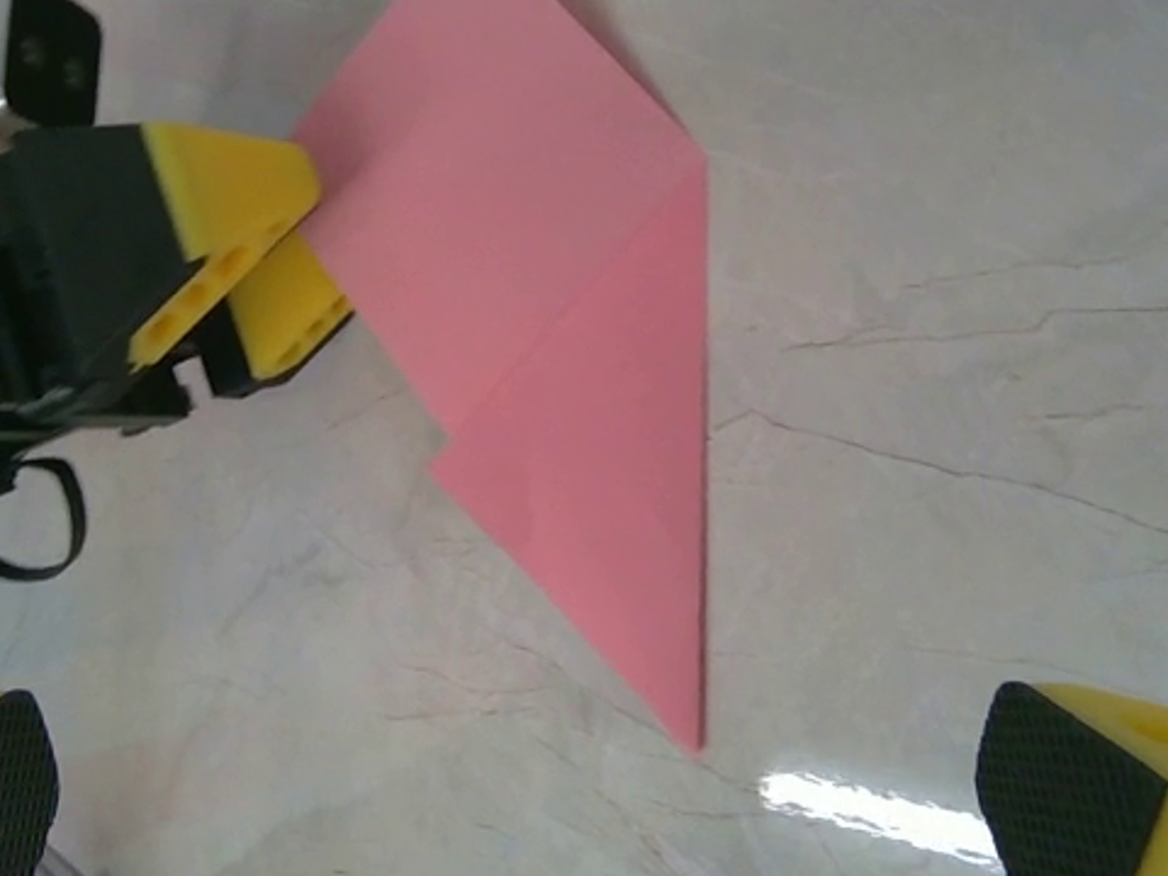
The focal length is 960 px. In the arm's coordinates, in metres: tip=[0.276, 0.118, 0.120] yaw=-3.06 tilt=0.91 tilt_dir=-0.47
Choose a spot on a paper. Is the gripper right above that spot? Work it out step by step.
Paper: pixel (507, 225)
Where the gripper would land: (982, 553)
Gap right in the image ≈ -0.105 m
Gap up in the image ≈ 0.067 m
Image right, in the arm's axes = (cos(yaw), sin(yaw)) = (cos(-3.06), sin(-3.06)) = (-0.997, -0.082)
Image up, in the arm's axes = (-sin(yaw), cos(yaw)) = (0.082, -0.997)
Move = gap right × image right + gap up × image up = -0.105 × (-0.997, -0.082) + 0.067 × (0.082, -0.997) = (0.110, -0.058) m
New position = tip + move = (0.276, 0.118) + (0.110, -0.058) = (0.386, 0.060) m
Distance to move = √(0.110² + (-0.058)²) = 0.124 m
Lined up (within 0.02 m)? 0.124 ≥ 0.02, so no
